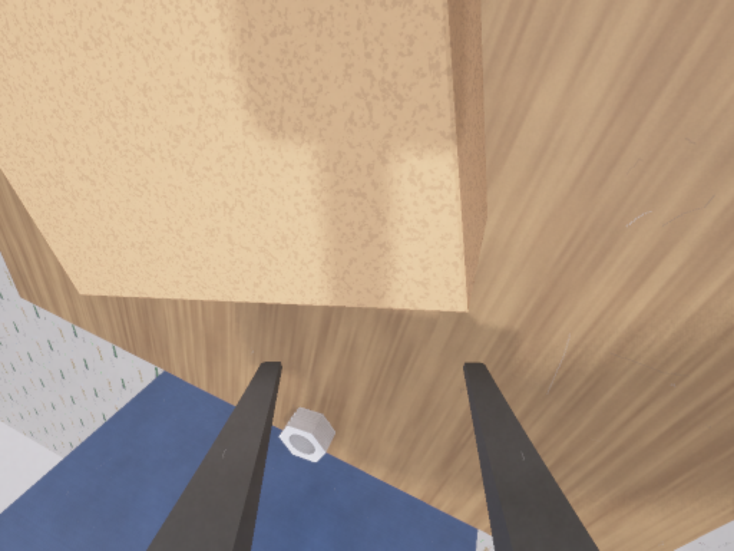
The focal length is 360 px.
Given the box at (x=251, y=147) and the nut at (x=311, y=429), return the one closer to the camera. box
Estimate the distance from the camera to the spot at (x=717, y=287). I need it in cm. 13.1
Please tell me whether the spot at (x=151, y=131) or the spot at (x=277, y=39) is farther from the camera. spot at (x=151, y=131)
Give me the range from the camera to the spot at (x=286, y=227). I need it in cm. 9.5
Need to know the nearer one: the spot at (x=437, y=474) or the spot at (x=491, y=247). spot at (x=491, y=247)
From the camera, how far is the spot at (x=432, y=39), in cm? 6.4
